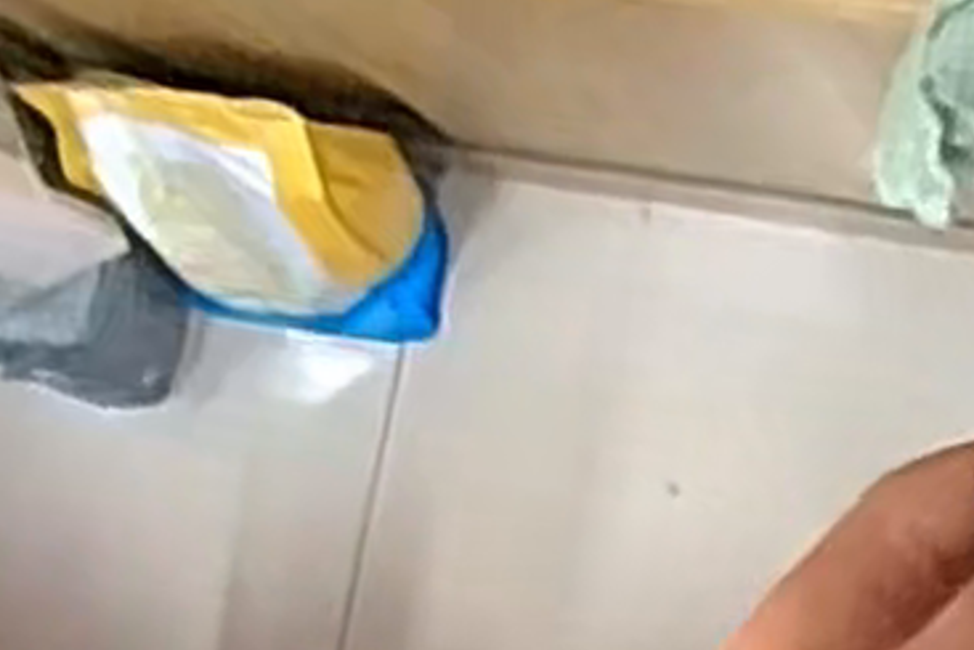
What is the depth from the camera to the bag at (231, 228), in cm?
135.9
